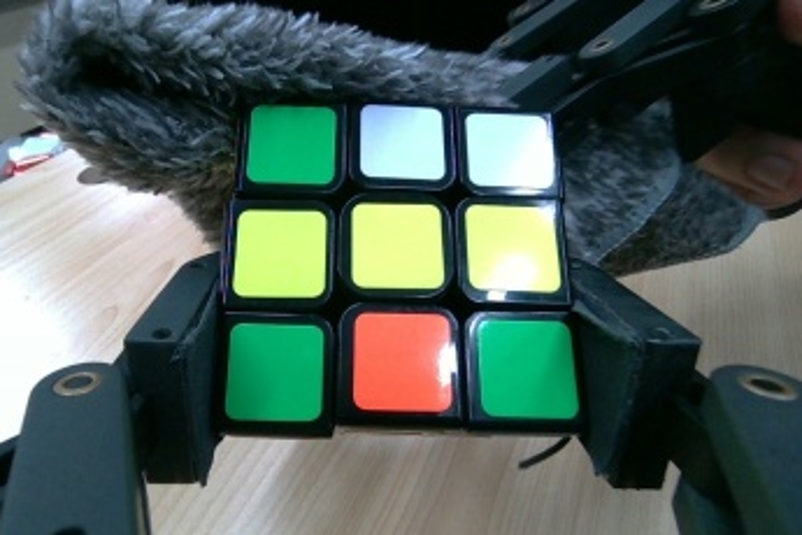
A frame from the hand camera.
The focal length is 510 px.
**Give me the width of the colour puzzle cube, please.
a: 6cm
b: 12cm**
a

**Any idea how far the colour puzzle cube at pixel x=396, y=289 is from the grey fuzzy cloth at pixel x=145, y=73?
a: 7cm
b: 4cm
c: 12cm
d: 2cm**
a

